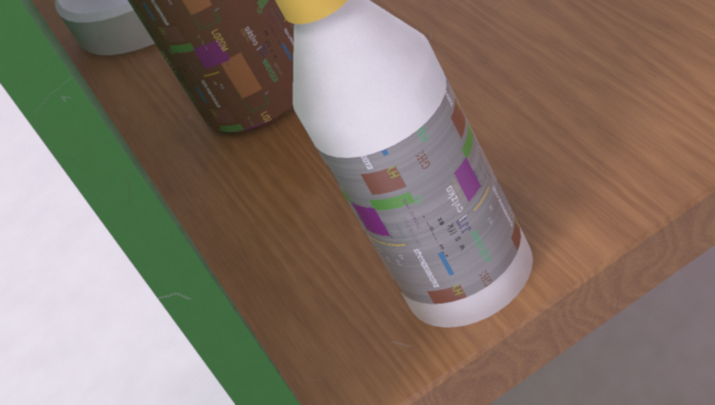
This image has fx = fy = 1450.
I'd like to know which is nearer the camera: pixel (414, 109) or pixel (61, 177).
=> pixel (414, 109)
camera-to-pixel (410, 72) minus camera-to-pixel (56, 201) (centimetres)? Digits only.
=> -151
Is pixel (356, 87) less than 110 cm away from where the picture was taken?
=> yes
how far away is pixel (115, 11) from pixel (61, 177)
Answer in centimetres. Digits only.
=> 123
